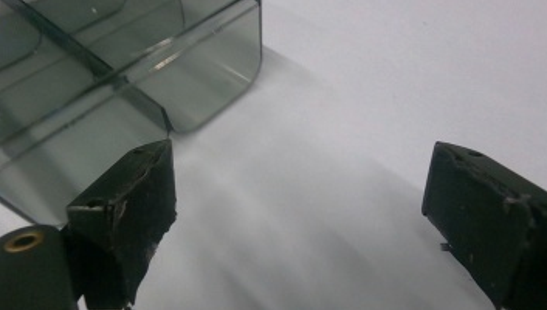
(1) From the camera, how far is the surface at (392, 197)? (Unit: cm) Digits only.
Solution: 14.1
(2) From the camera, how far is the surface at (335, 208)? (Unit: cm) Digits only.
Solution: 13.8
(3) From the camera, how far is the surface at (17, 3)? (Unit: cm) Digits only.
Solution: 20.5
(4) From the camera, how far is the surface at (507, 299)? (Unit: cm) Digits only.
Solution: 7.0
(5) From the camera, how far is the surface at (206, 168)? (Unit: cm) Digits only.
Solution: 14.9
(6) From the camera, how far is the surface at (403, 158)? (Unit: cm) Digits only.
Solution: 15.2
